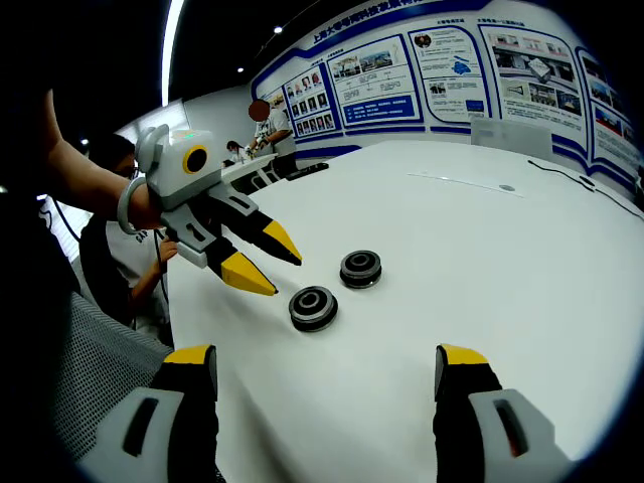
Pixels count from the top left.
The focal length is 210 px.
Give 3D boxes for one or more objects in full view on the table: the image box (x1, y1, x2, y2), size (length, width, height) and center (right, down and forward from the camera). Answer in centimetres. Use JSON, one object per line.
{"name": "black metal bearing", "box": [289, 286, 338, 332], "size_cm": [4.1, 3.7, 2.1], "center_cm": [-0.7, 6.2, 18.5]}

